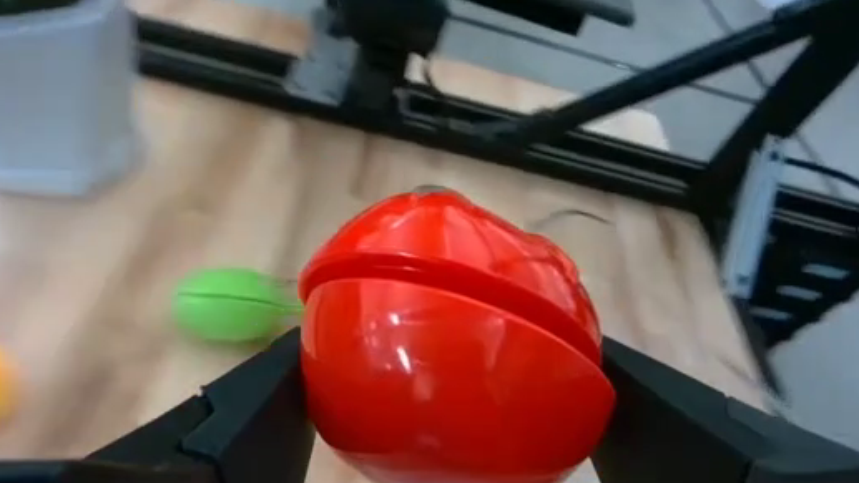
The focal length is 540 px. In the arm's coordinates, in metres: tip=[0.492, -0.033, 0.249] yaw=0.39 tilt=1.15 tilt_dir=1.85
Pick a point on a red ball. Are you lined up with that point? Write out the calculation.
Red ball: at (462, 399)
Where the gripper would land, going straight down: (444, 351)
Error right in the image ≈ -0.006 m (measured in the arm's xy plane; from this camera angle, the point appears right of the landing spot)
Error up in the image ≈ -0.026 m
Image right, in the arm's axes = (cos(yaw), sin(yaw)) = (cos(0.39), sin(0.39)) = (0.925, 0.380)
Image up, in the arm's axes = (-sin(yaw), cos(yaw)) = (-0.380, 0.925)
Move = error right · image right + error up · image up = -0.006 · (0.925, 0.380) + (-0.026) · (-0.380, 0.925) = (0.004, -0.026) m
Target = tip + move = (0.492, -0.033) + (0.004, -0.026) = (0.496, -0.059) m
Distance to move = √(0.004² + (-0.026)²) = 0.026 m
Lined up (within 0.02 m)? 0.026 ≥ 0.02, so no
